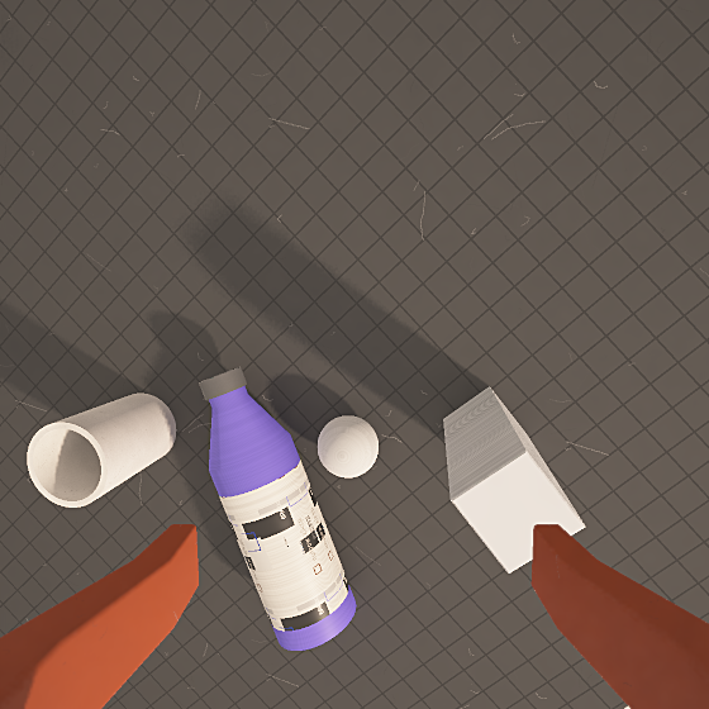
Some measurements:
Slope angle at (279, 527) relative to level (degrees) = 24
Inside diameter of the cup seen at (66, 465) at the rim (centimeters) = 5
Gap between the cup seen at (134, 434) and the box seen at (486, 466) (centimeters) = 21
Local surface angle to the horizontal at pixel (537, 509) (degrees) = 0
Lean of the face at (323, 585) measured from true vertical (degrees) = 40
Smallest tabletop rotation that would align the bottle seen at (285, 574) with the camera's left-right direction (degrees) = 69
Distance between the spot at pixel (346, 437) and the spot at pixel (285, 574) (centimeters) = 10
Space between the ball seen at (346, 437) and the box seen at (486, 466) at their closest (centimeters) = 5
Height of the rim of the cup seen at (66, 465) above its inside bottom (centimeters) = 8
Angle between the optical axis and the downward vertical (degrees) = 12
